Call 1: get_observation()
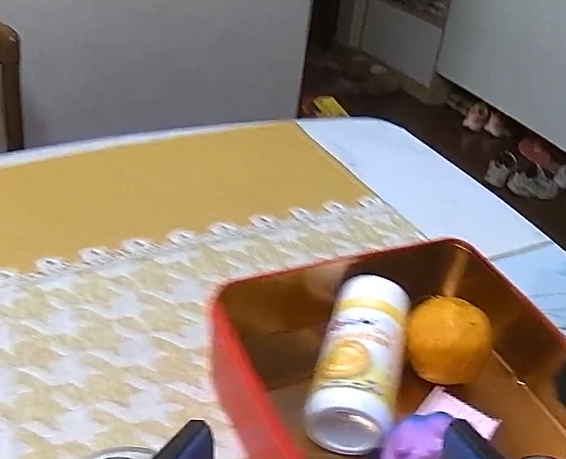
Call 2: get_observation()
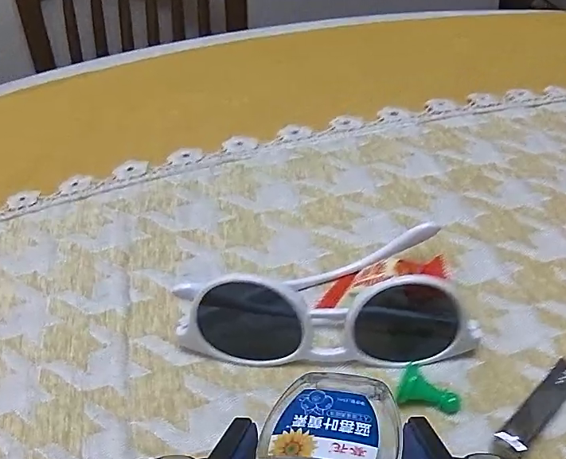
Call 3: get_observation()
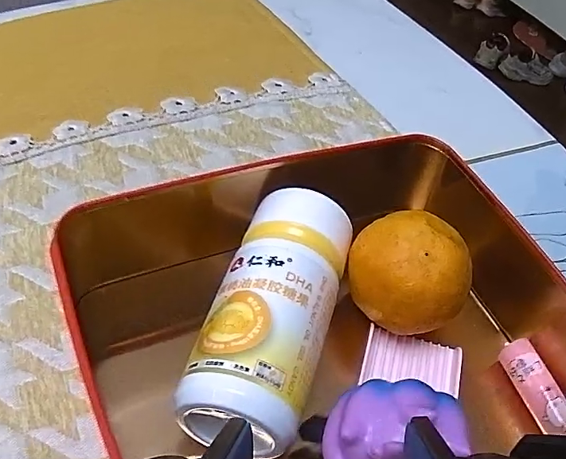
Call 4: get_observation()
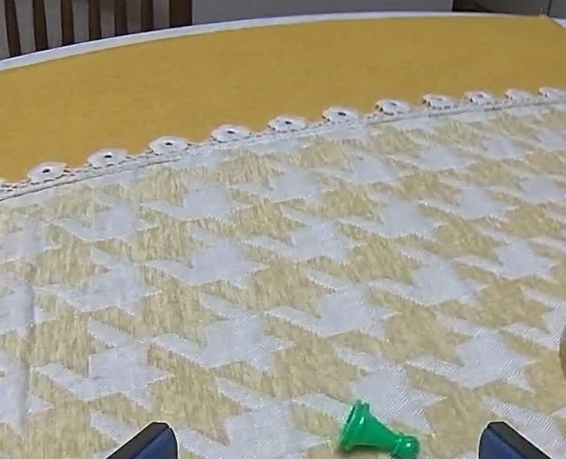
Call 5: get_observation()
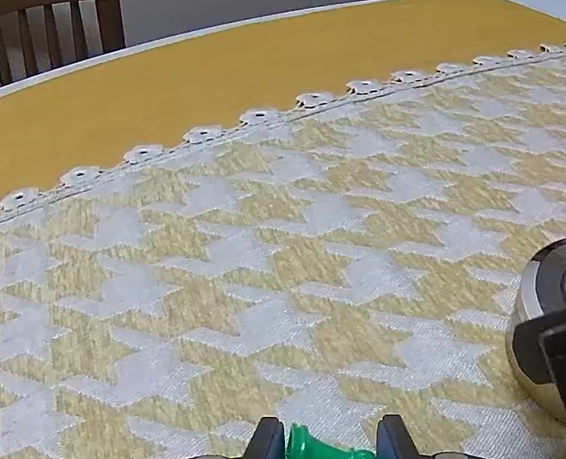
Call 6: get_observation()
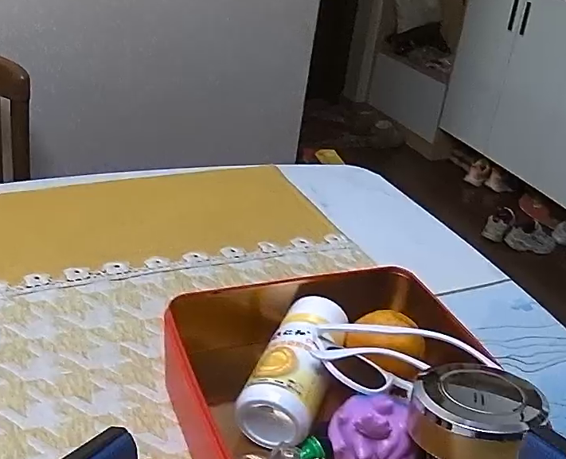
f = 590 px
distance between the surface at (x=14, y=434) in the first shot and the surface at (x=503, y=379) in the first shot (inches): 12.0
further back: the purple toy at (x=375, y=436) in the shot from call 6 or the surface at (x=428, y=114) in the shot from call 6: surface at (x=428, y=114) in the shot from call 6
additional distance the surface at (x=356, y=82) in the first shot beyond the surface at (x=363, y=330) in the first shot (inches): 97.9
